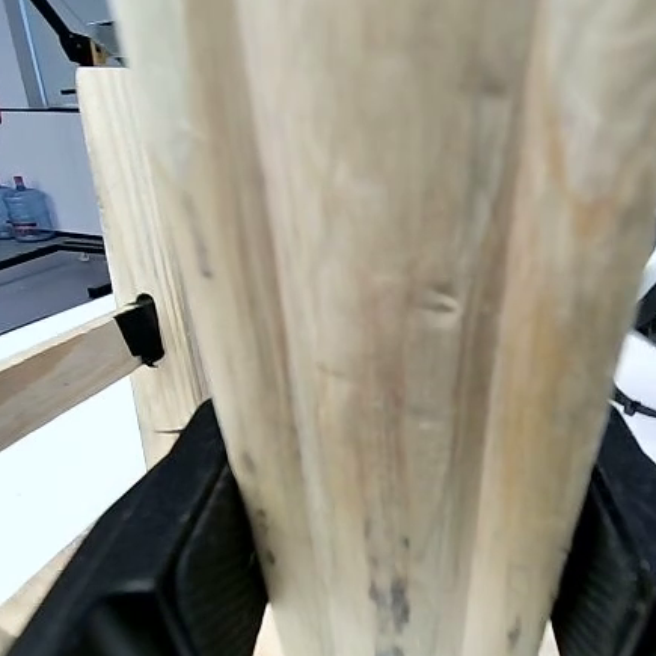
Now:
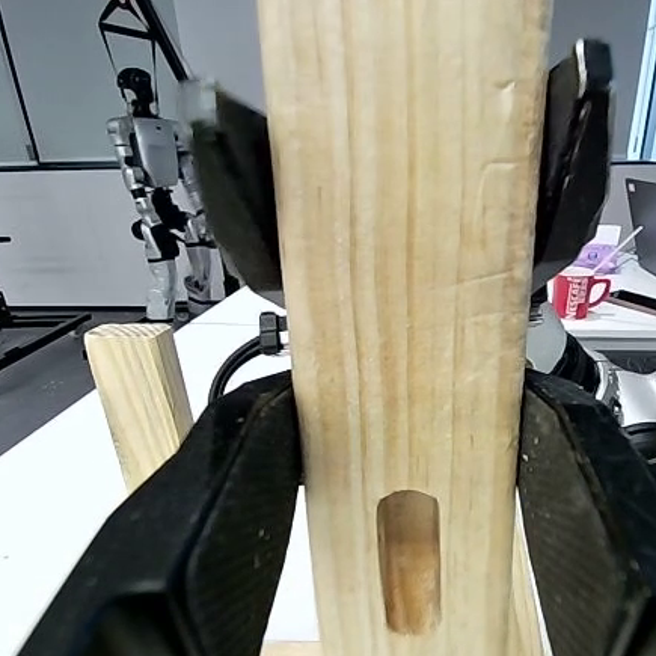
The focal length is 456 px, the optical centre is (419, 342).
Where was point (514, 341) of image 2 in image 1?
moved
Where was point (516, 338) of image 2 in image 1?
moved
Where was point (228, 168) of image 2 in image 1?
on the gripper
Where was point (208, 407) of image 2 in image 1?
on the gripper
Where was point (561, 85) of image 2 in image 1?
moved
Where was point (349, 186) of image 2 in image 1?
moved
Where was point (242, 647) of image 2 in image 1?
on the gripper
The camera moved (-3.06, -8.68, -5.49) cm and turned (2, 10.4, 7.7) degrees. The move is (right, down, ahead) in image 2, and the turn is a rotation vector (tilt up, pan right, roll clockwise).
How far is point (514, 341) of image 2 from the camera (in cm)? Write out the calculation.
Match in image 1: it moved, so can't triangulate
Estimated depth ≈ 8.1 cm
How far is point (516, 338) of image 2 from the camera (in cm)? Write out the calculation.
Match in image 1: it moved, so can't triangulate
Estimated depth ≈ 8.1 cm
